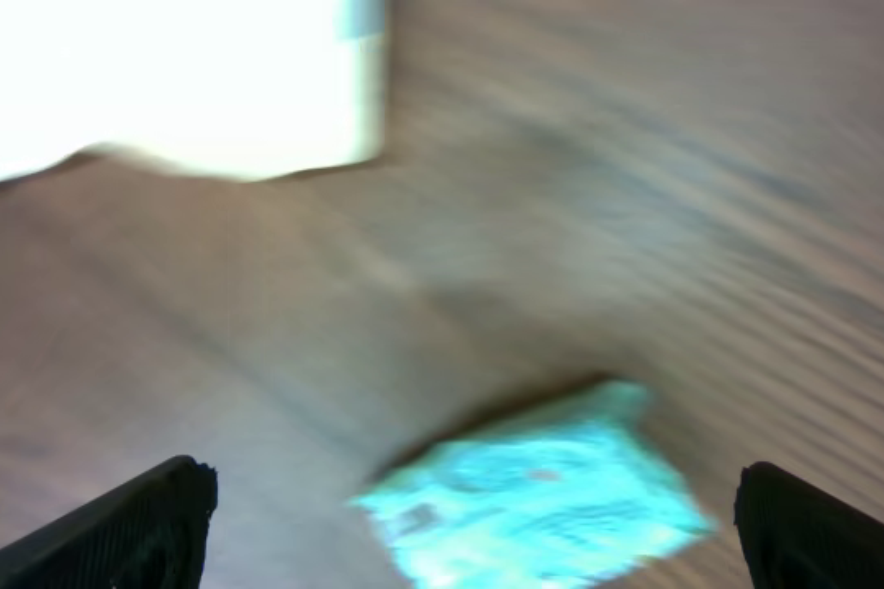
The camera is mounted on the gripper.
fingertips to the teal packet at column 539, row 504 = 12 cm
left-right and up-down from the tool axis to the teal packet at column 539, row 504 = right 2 cm, down 9 cm
